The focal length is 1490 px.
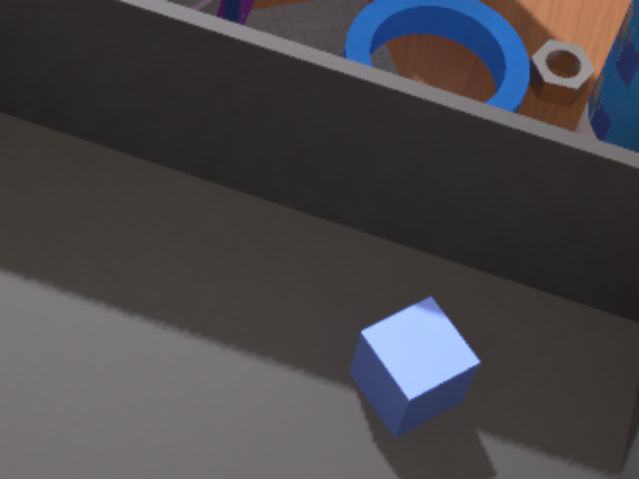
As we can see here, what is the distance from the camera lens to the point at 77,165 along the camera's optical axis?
77.2 centimetres

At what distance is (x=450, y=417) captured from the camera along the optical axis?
2.358 ft

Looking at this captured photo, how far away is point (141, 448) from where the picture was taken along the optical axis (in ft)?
2.27

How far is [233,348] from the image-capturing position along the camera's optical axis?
2.377 feet

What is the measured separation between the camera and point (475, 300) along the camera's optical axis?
757 millimetres

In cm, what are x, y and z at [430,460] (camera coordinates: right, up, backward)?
(5.3, -10.5, -70.5)

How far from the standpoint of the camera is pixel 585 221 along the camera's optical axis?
709 millimetres

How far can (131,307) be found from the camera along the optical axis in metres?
0.73

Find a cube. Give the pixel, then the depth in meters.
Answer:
(413, 366), 0.685 meters

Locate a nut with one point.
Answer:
(565, 63)

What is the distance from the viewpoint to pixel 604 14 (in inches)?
34.82
